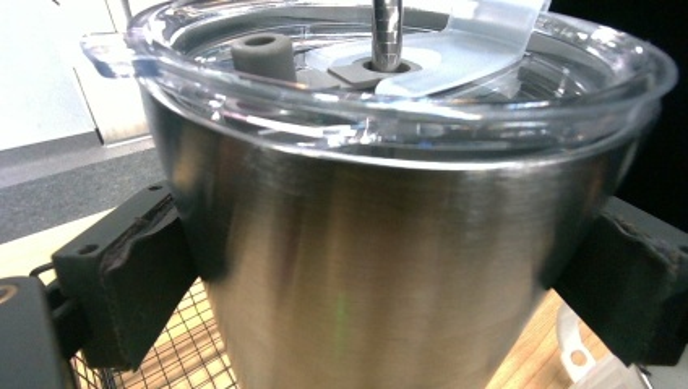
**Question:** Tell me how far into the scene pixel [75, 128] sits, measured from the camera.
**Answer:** 146.1 cm

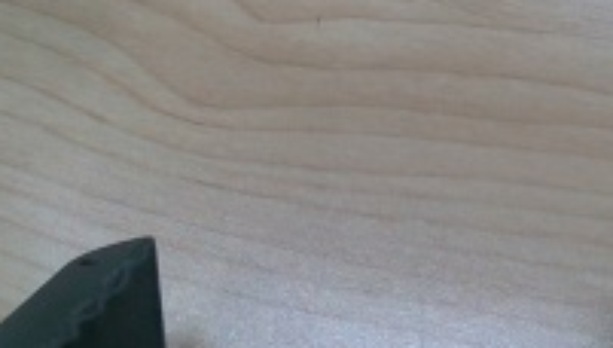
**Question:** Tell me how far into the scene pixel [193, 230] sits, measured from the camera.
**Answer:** 12.0 cm

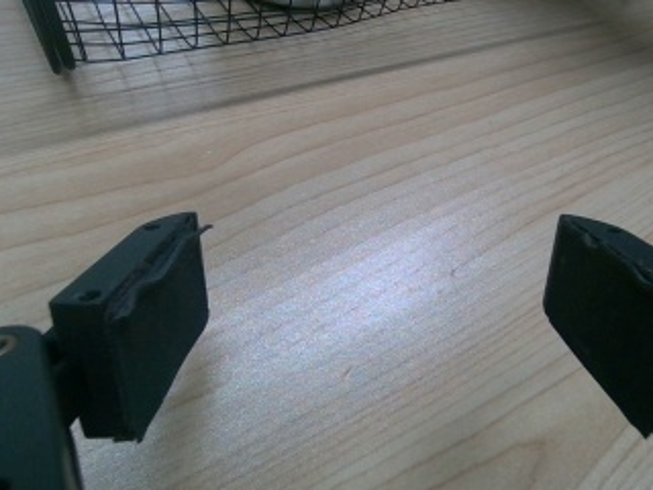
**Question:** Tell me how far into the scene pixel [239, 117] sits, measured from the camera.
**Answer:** 16.8 cm

